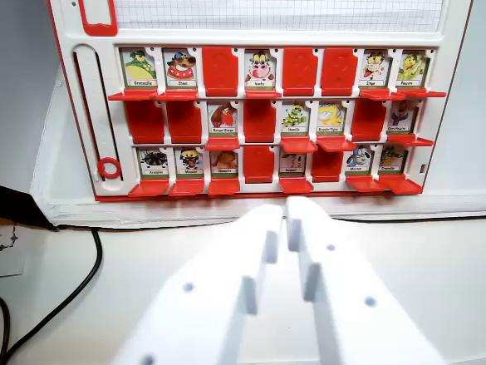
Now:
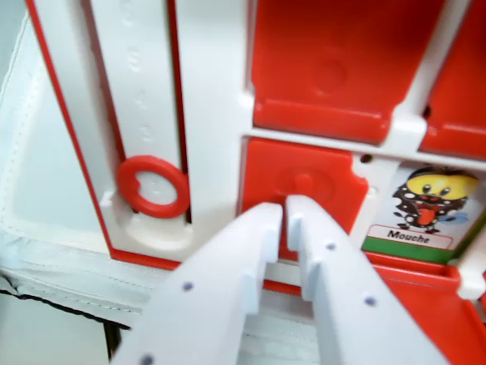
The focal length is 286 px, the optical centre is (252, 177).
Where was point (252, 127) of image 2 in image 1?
[134, 144]
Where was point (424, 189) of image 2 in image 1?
[186, 155]
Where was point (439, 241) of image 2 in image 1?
[199, 171]
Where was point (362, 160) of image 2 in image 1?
[164, 148]
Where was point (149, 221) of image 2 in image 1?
[109, 181]
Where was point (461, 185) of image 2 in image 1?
[194, 152]
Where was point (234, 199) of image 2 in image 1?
[134, 166]
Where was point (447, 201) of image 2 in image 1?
[194, 157]
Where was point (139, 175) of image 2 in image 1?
[104, 164]
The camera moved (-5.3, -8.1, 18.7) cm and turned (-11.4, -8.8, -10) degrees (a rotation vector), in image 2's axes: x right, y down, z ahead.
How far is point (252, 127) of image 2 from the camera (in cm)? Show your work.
In image 1: (134, 144)
Lens distortion: small
Corrected for the turn = (134, 144) rotated by (11.4, 8.8, 10) degrees = (190, 71)
Parallax in x = 190 - 252 = -62 px
Pixels from centre = 190 - 252 = -62 px
Depth = (focal length * move right - pixels from centre * move ahead) / parallax = (286 * (-5.3) - (-62) * 18.7) / (-62) = (-1515.8 - (-1159.4)) / (-62) = -356.4 / (-62) = 5.7 cm
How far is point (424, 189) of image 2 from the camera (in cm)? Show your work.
In image 1: (186, 155)
Lens distortion: small
Corrected for the turn = (186, 155) rotated by (11.4, 8.8, 10) degrees = (239, 90)
Parallax in x = 239 - 424 = -185 px
Pixels from centre = 239 - 252 = -13 px
Depth = (focal length * move right - pixels from centre * move ahead) / parallax = (286 * (-5.3) - (-13) * 18.7) / (-185) = (-1515.8 - (-243.1)) / (-185) = -1272.7 / (-185) = 6.9 cm
